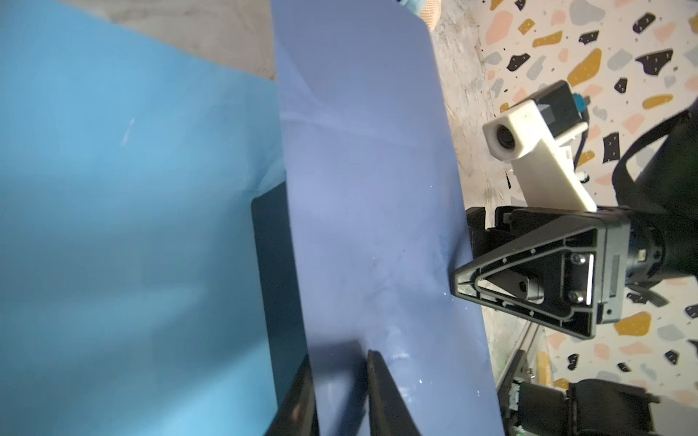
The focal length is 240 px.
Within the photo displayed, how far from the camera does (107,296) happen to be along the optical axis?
102 mm

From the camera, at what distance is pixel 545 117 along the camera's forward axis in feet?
0.532

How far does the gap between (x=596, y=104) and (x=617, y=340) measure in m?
0.469

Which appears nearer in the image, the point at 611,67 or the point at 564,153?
the point at 564,153

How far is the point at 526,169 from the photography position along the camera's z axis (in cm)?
18.3

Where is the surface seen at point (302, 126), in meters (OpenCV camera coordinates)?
(-0.014, -0.033, 0.083)

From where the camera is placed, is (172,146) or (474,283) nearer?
(172,146)

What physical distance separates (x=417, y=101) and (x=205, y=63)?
123 mm

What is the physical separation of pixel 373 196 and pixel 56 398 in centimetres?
13.9

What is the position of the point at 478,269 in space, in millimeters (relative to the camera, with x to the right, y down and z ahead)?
(81, 22, 146)

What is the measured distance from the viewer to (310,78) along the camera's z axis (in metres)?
0.088

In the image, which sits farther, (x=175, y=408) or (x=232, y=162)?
(x=232, y=162)

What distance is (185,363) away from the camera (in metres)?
0.117

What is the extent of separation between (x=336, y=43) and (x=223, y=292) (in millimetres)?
124

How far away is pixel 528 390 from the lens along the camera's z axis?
14.36 inches

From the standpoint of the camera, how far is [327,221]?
8.6cm

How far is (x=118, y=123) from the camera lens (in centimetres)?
11.1
